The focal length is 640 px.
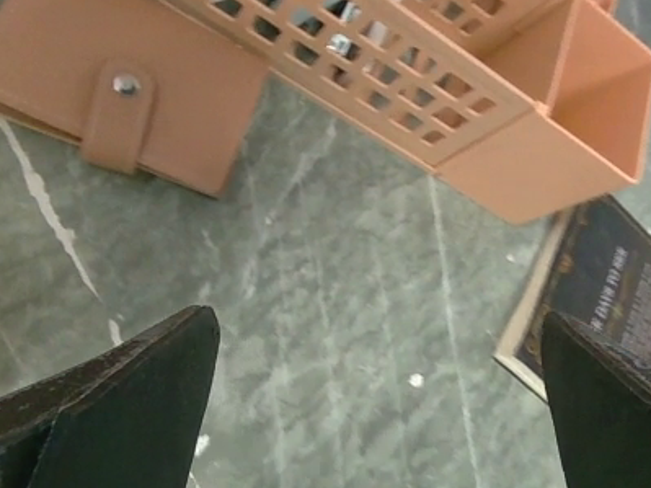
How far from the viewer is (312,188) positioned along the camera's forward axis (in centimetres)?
32.4

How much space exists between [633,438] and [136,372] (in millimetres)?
83

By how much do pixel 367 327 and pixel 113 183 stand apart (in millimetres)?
136

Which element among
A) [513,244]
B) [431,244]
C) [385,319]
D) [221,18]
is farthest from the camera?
[513,244]

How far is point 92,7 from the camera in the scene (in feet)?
0.897

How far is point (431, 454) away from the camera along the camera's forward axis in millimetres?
318

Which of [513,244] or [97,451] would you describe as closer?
[97,451]

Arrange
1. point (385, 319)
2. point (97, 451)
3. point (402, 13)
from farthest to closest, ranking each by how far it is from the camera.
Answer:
point (385, 319), point (402, 13), point (97, 451)

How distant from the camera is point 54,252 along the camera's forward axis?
10.57 inches

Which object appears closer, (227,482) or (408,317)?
(227,482)

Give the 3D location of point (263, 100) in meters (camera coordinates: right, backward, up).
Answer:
(-0.030, -0.323, 0.072)

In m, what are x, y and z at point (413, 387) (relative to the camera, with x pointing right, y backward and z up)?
(0.045, -0.322, -0.073)

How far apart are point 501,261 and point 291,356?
141mm

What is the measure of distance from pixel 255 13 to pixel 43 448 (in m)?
0.245

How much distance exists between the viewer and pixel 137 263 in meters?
0.281

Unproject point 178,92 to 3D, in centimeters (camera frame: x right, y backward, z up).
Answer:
(-6.2, -28.1, 6.5)

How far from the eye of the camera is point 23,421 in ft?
0.283

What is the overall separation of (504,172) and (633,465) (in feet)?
0.808

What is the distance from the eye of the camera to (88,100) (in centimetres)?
26.7

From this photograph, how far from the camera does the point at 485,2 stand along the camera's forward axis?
1.157ft

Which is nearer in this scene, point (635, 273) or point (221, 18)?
point (221, 18)

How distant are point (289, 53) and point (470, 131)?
9.6 centimetres

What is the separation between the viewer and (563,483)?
34.8 cm
